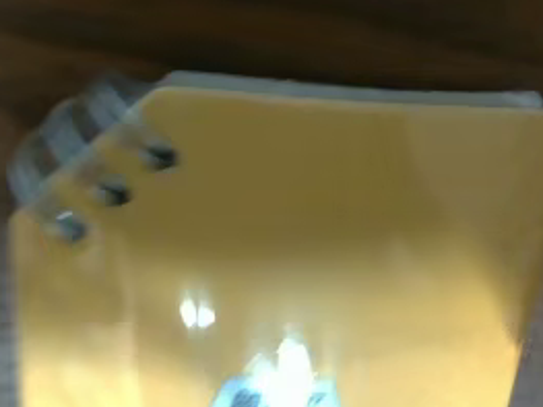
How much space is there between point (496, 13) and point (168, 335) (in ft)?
0.226

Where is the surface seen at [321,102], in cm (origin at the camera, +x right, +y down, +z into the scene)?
(0.6, -1.4, 8.9)

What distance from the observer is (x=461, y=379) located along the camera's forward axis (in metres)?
0.107

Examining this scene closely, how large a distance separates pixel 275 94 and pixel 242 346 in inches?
1.46

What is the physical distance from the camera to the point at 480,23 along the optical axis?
0.102 m

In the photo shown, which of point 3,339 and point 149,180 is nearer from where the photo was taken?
point 149,180

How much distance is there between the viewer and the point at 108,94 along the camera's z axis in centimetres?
9.4

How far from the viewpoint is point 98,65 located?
0.100 meters

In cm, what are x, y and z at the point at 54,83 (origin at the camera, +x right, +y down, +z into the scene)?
(-3.3, -1.8, 10.0)

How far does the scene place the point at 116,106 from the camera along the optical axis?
0.090 m

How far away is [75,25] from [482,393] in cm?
8.5

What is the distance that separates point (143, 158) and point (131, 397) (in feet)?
0.125

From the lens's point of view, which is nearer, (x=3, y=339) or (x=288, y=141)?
(x=288, y=141)

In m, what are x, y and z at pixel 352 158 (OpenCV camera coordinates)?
(0.011, -0.006, 0.091)

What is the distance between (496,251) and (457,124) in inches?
0.81

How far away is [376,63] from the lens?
0.103 meters

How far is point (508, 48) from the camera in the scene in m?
0.104

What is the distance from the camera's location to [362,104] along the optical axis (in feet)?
0.294

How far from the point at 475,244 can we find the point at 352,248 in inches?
0.72

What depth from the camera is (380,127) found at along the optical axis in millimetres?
90
